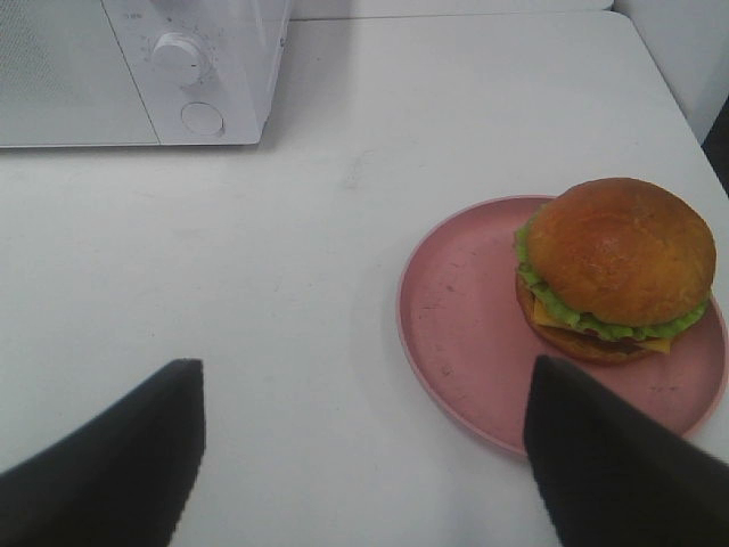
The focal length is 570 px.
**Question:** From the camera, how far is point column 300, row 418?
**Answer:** 36.7 cm

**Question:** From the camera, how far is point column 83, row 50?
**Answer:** 44.9 cm

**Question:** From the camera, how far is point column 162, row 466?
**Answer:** 9.8 cm

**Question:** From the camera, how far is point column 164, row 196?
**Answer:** 50.2 cm

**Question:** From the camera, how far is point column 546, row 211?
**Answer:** 35.6 cm

